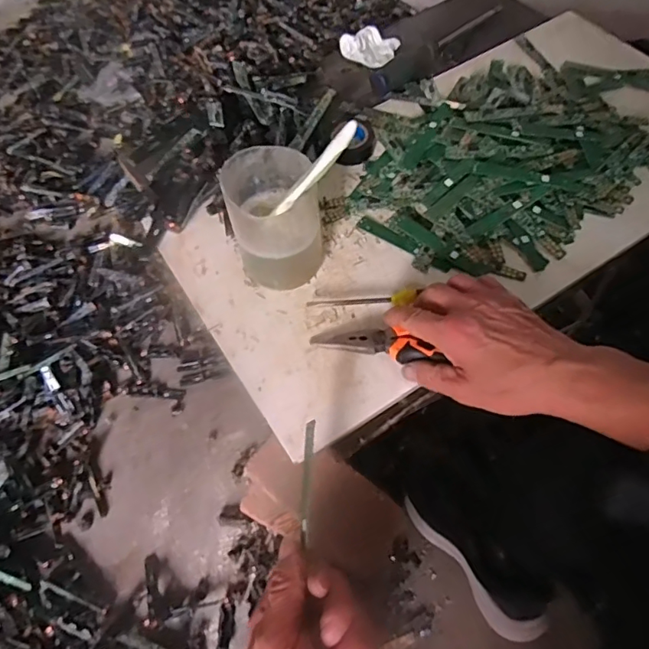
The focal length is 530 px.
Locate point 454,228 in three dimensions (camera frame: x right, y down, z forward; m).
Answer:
(0.120, -0.089, 0.486)

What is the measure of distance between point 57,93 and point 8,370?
2.444 feet

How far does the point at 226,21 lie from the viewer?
4.097 ft

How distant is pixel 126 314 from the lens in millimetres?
950

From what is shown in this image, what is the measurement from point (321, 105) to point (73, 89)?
0.983 meters

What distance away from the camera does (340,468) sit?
0.730 meters

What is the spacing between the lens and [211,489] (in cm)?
81.5

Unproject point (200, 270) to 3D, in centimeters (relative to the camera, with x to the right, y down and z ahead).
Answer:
(-11.3, -4.9, 48.0)

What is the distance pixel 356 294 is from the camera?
46.5 centimetres

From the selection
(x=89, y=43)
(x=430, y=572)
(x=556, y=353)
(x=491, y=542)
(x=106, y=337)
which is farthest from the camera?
(x=89, y=43)

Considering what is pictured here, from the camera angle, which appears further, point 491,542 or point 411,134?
point 491,542

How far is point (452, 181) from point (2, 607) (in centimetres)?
78.6

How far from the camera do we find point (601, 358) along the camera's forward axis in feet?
1.099

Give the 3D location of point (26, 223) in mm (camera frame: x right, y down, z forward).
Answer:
(-598, -202, 1055)

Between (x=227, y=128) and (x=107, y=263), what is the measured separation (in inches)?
21.83

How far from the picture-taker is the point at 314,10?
4.084ft

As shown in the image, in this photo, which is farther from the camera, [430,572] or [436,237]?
[430,572]

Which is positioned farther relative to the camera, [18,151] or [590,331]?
[18,151]

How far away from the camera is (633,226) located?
48.5 centimetres

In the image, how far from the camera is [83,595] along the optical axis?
733mm

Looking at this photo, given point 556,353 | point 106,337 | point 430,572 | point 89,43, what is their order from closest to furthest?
1. point 556,353
2. point 430,572
3. point 106,337
4. point 89,43

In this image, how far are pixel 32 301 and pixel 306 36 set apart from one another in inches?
33.37

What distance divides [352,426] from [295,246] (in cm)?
14.9
